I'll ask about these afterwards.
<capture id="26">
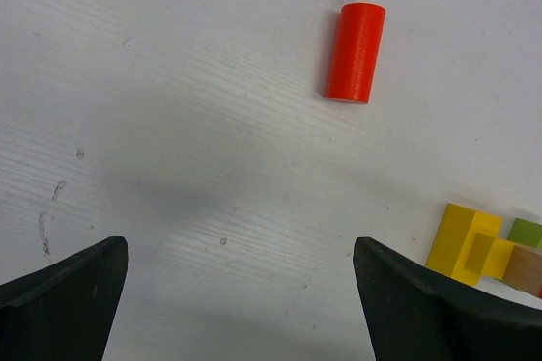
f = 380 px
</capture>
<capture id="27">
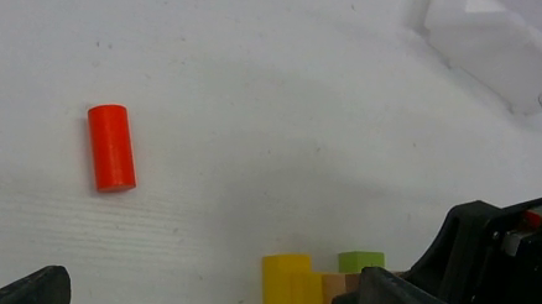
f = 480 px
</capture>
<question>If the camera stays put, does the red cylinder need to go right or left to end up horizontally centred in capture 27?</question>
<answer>Right.</answer>
